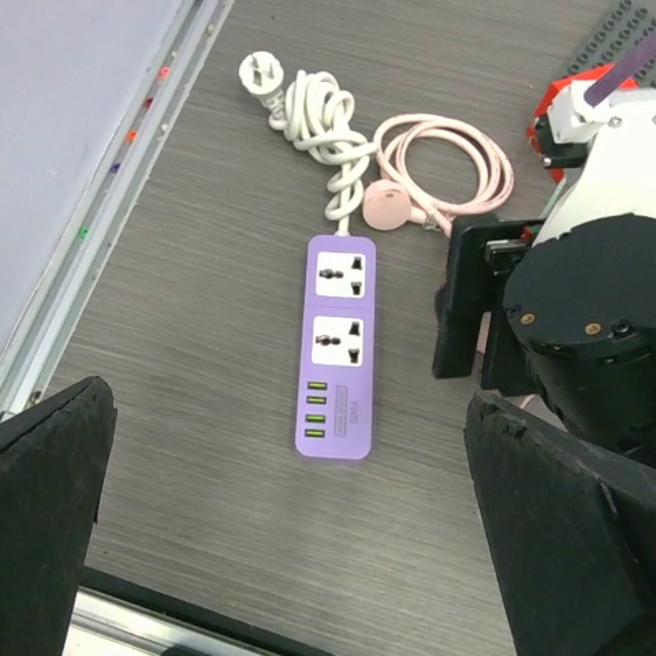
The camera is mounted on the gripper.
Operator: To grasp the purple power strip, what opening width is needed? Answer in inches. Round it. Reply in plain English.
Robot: 2 in
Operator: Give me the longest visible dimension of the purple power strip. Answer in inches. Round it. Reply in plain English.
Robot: It's about 6 in long.
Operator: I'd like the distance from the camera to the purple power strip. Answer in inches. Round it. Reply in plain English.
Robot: Around 16 in.
